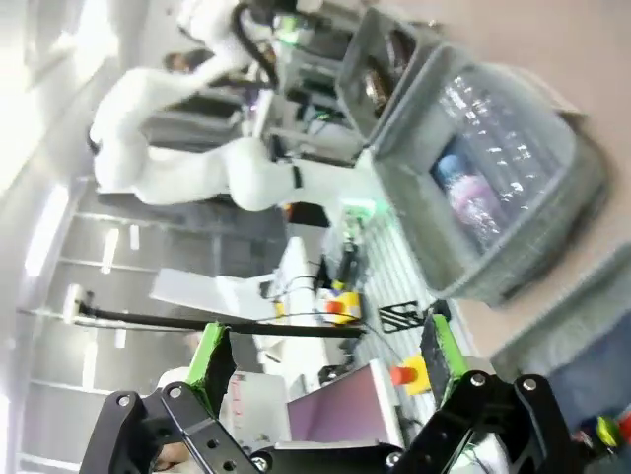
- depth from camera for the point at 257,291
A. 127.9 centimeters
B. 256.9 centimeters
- A
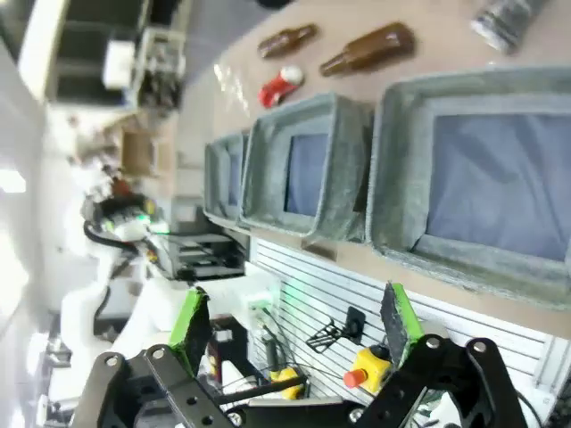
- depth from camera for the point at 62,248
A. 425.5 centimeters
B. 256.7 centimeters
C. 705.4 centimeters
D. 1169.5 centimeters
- A
